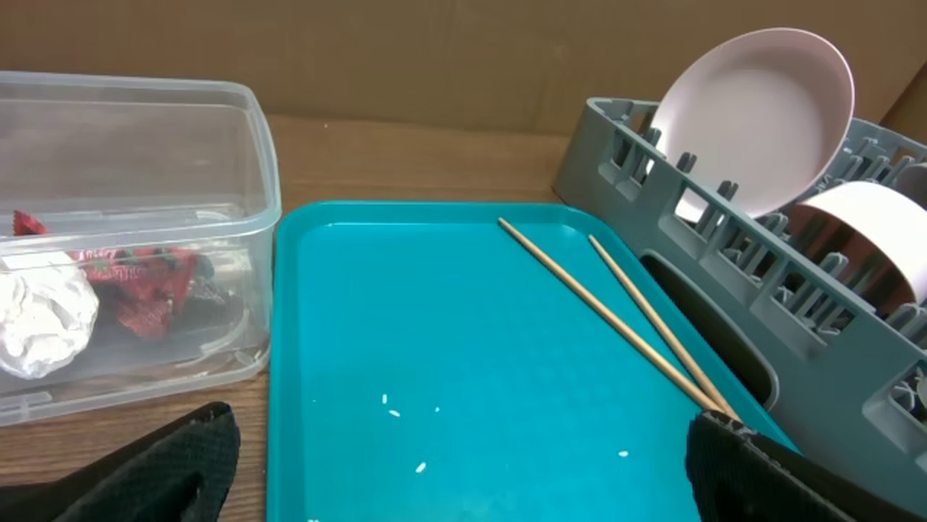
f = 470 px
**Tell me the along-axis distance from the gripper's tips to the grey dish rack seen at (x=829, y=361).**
Approximately 15.8 cm

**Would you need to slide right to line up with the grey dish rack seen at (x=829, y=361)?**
Yes

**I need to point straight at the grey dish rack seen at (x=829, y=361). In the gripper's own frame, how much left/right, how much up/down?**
Right: 22.3 cm and down: 10.7 cm

